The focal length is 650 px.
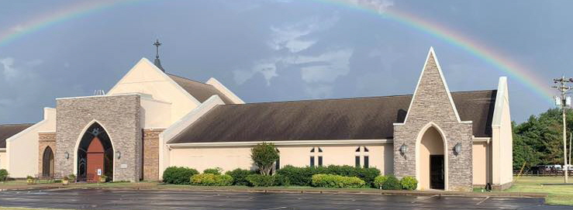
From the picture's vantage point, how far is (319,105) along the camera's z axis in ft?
161

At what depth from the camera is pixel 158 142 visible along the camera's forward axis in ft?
158

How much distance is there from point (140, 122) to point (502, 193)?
87.6 ft

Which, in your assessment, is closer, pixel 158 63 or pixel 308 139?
pixel 308 139

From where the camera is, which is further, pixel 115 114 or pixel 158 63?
pixel 158 63

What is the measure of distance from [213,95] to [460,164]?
78.4 ft

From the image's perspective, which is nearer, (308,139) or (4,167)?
(308,139)

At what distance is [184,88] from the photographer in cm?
5370

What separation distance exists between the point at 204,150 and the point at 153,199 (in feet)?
58.1

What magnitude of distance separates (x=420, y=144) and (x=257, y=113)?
1534 centimetres

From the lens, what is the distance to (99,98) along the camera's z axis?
49415mm

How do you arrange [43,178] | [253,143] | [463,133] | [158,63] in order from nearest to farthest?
1. [463,133]
2. [253,143]
3. [43,178]
4. [158,63]

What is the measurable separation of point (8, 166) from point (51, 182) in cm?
768

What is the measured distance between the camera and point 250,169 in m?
44.6

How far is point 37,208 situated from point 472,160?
24.5 meters

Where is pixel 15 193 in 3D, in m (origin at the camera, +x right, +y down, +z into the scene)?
(-14.58, 4.77, 34.98)

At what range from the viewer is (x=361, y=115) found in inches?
1777

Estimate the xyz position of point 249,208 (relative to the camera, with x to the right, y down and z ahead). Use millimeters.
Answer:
(-1320, 3680, 23135)

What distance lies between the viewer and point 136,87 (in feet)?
178

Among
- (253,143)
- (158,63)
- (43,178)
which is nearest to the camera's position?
(253,143)

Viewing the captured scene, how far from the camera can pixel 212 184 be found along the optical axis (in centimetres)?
4250

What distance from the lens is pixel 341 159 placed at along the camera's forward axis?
42.2 metres

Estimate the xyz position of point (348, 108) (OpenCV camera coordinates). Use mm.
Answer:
(4458, 279, 47056)
